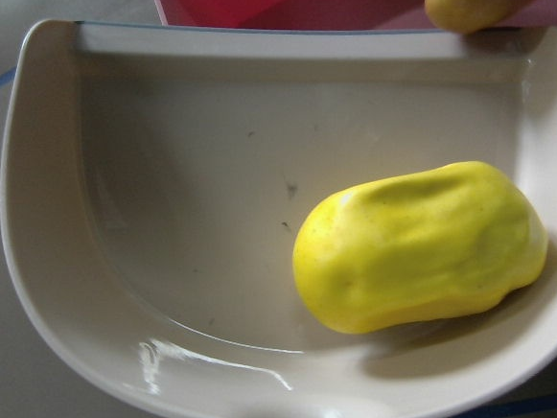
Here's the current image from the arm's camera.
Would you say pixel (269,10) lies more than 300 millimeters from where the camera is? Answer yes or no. Yes
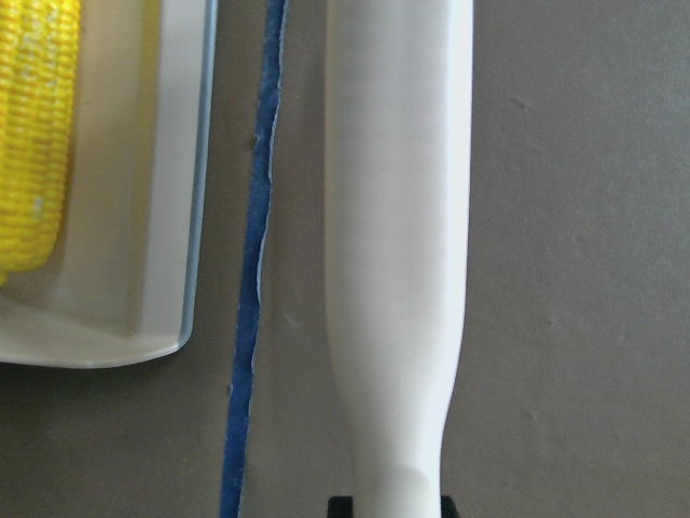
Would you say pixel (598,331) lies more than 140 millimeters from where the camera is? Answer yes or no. Yes
